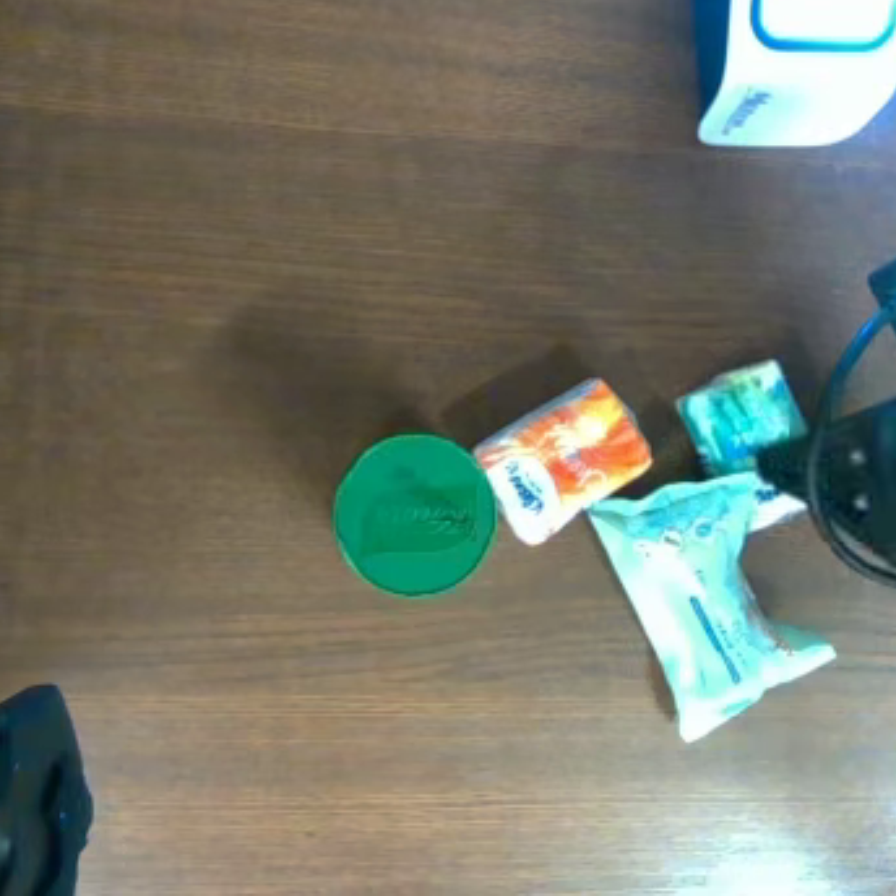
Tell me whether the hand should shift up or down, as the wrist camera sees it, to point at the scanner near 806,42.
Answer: Up
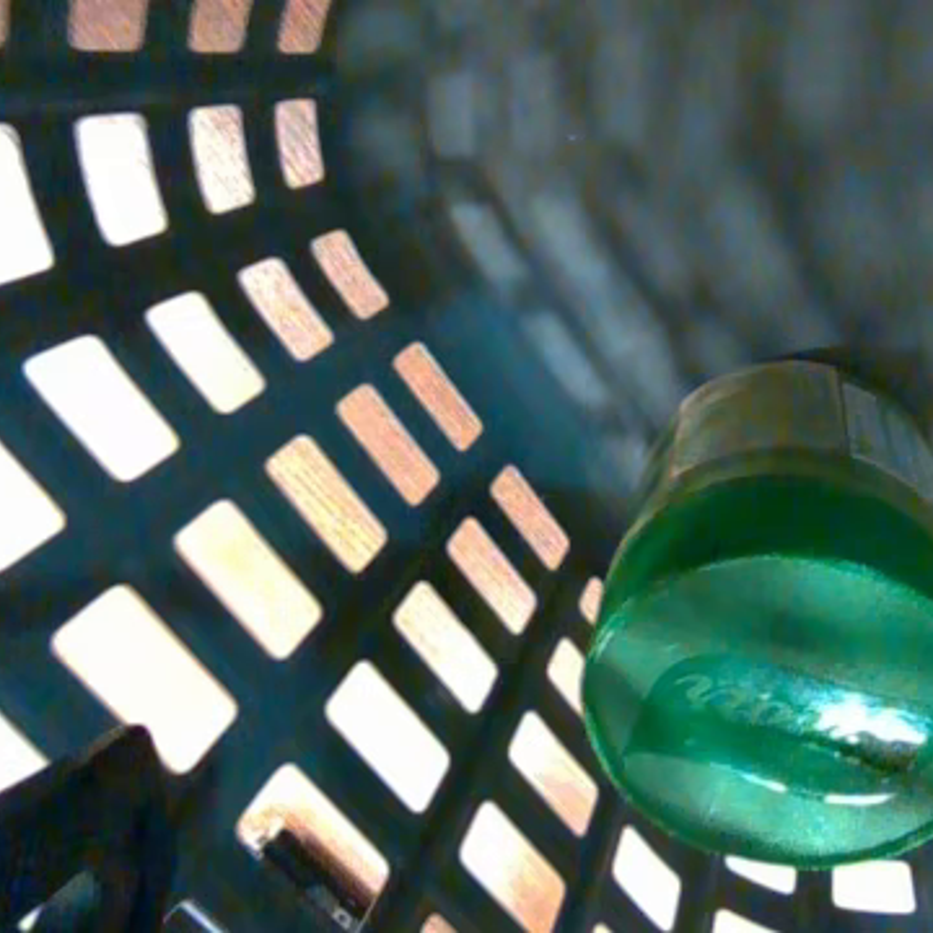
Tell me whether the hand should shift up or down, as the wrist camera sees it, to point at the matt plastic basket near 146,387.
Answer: Up
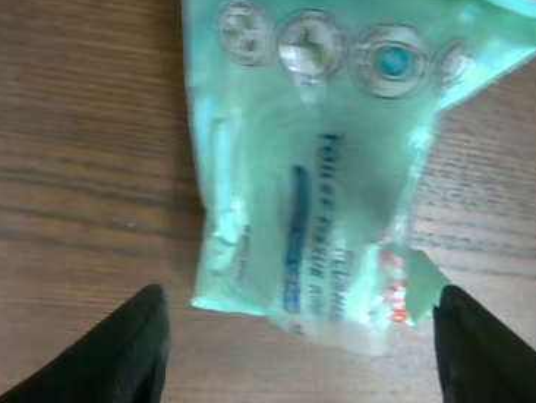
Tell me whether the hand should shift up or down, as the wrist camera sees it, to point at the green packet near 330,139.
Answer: Up
